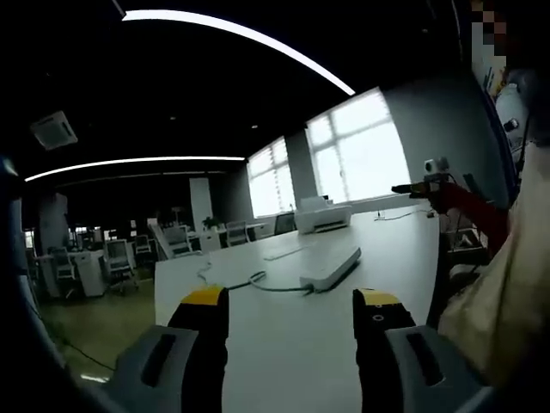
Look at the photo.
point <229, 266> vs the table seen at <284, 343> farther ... point <229, 266>
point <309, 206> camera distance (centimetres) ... 159.8
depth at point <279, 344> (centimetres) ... 18.7
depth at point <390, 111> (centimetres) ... 219.1
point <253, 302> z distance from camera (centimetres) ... 33.2
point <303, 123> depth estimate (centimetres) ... 344.2
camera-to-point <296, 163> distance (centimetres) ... 370.6
